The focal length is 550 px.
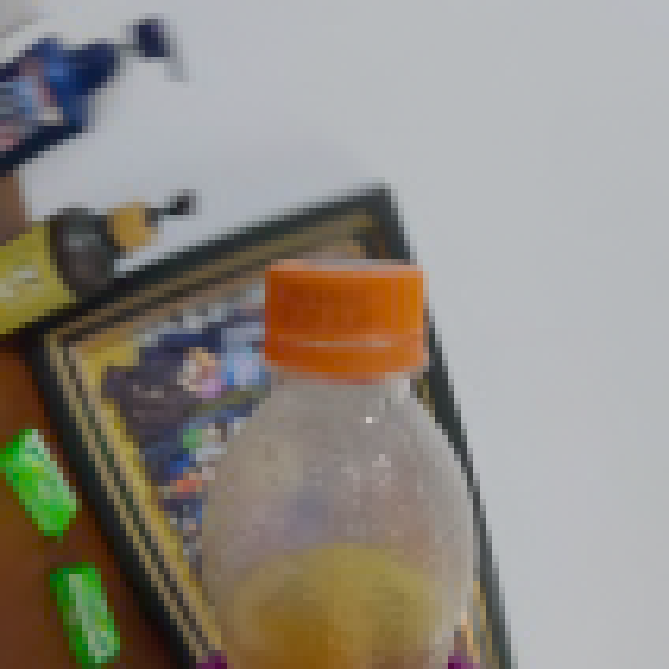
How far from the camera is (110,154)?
20.28 inches

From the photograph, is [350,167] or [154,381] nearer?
[154,381]

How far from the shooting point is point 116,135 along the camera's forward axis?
20.13 inches

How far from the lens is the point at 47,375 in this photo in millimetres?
448

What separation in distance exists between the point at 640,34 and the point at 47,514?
760mm

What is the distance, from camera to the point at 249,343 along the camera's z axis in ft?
1.575

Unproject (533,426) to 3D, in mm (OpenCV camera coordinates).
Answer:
(209, 91, 548)

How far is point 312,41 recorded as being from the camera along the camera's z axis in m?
0.496

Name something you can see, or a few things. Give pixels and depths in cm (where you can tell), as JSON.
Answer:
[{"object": "dark-framed tray", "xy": [186, 306], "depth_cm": 46.7}, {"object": "orange cap", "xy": [350, 325]}, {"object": "clear plastic bottle", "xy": [337, 577]}]

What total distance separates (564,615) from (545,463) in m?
0.220

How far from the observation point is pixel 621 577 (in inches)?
22.63

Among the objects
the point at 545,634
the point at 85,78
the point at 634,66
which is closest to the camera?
the point at 85,78

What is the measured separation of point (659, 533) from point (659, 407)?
168 millimetres

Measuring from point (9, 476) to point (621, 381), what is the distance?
23.38 inches

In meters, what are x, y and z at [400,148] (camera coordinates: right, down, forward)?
(0.063, -0.182, 0.511)

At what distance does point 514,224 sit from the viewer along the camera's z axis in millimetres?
519

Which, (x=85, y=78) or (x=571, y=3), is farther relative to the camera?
(x=571, y=3)

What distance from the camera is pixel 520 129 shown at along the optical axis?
504 mm
